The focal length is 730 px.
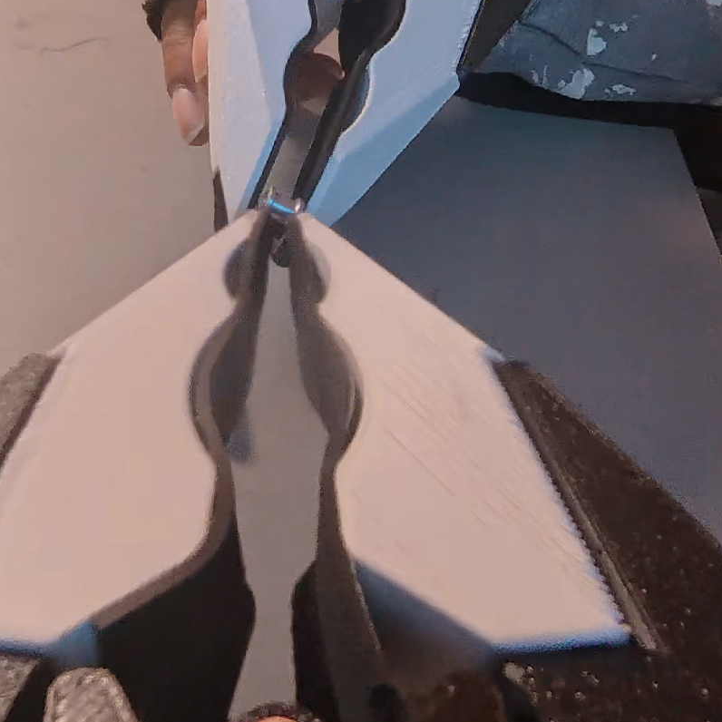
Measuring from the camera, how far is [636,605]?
0.07m

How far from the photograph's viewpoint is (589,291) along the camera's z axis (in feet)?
0.97

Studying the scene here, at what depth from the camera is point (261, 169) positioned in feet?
0.50

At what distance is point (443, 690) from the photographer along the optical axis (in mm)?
66

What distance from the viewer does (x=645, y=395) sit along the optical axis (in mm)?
274

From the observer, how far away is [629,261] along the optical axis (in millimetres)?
314

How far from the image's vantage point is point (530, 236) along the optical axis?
0.30 meters
